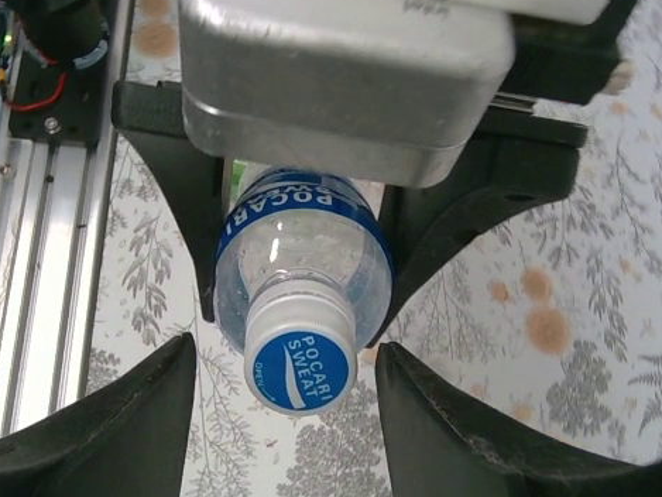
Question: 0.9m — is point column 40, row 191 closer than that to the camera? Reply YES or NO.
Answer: YES

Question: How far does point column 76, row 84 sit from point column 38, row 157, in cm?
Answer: roughly 7.2cm

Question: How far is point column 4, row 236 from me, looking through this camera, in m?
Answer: roughly 0.414m

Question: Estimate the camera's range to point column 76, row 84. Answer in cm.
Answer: roughly 46.3cm

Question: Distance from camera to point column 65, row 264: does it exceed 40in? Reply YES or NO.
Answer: NO

